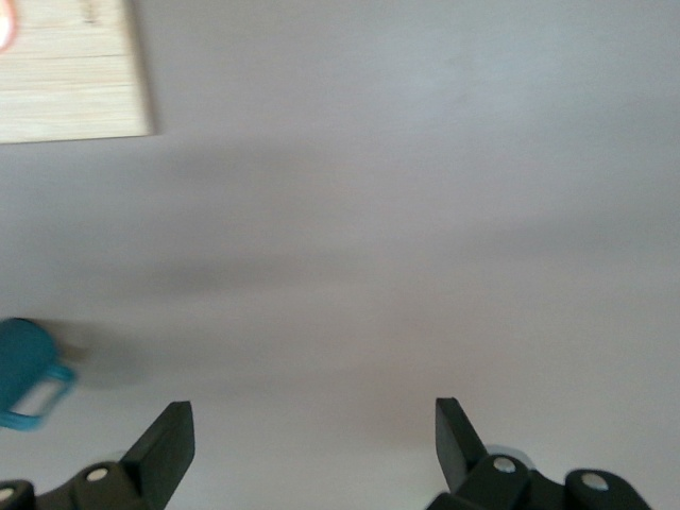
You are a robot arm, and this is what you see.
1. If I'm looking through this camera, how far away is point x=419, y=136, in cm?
37.3 cm, roughly.
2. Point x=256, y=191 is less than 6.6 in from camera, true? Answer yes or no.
No.
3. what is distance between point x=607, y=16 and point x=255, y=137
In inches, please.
That's roughly 12.5 in.
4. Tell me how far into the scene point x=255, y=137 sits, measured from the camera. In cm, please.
Approximately 36.7 cm.
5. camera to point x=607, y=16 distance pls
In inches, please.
Its depth is about 13.6 in.
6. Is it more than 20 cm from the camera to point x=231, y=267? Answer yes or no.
Yes.
